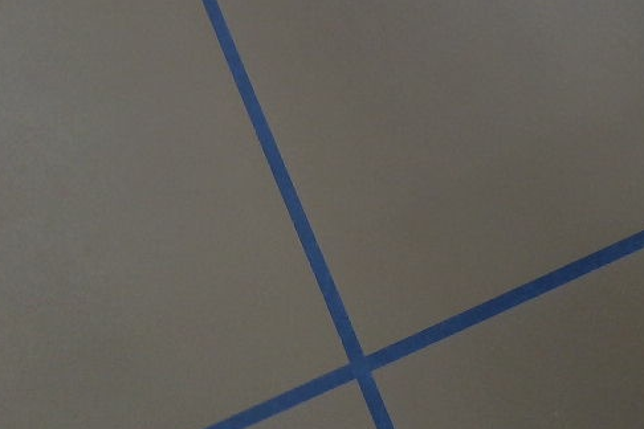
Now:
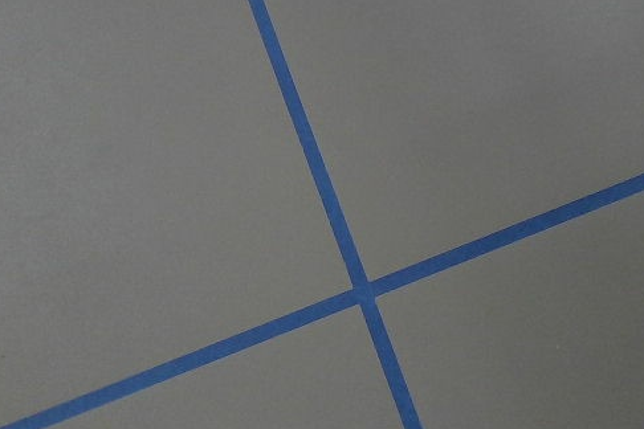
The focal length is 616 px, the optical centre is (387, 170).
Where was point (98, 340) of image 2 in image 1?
[98, 427]
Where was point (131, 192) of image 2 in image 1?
[127, 274]
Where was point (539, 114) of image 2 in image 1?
[527, 178]
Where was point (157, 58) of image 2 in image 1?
[149, 139]
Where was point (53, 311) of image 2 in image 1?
[53, 398]
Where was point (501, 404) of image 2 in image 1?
out of view
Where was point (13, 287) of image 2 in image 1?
[13, 376]
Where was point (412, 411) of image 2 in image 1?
out of view
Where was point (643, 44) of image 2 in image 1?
[626, 104]
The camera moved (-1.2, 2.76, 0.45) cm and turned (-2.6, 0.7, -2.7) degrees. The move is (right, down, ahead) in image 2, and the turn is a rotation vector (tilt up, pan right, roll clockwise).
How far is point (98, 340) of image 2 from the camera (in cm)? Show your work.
Match in image 1: (98, 427)
Lens distortion: small
Corrected for the turn = (98, 427) rotated by (2.6, -0.7, 2.7) degrees = (83, 382)
Shift in y = 382 - 340 = 42 px
Pixels from centre = 382 - 170 = 212 px
Depth = (focal length * move down - pixels from centre * move ahead) / shift = (616 * 2.76 - 212 * 0.45) / 42 = (1700.16 - 95.4) / 42 = 1604.76 / 42 = 38.2 cm
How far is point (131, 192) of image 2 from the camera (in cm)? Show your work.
Match in image 1: (127, 274)
Lens distortion: small
Corrected for the turn = (127, 274) rotated by (2.6, -0.7, 2.7) degrees = (116, 233)
Shift in y = 233 - 192 = 41 px
Pixels from centre = 233 - 170 = 63 px
Depth = (focal length * move down - pixels from centre * move ahead) / shift = (616 * 2.76 - 63 * 0.45) / 41 = (1700.16 - 28.35) / 41 = 1671.81 / 41 = 40.8 cm
